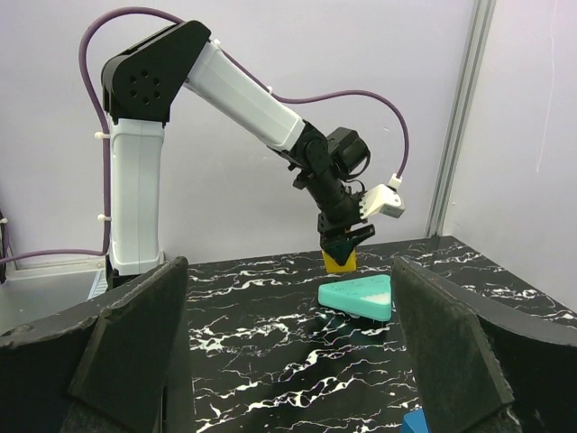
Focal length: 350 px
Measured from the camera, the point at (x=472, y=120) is 852 mm away.
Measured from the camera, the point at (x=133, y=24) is 628 mm away.
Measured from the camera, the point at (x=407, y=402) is 465 mm away.
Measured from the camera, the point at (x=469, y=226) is 899 mm away.
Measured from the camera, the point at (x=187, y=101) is 700 mm away.
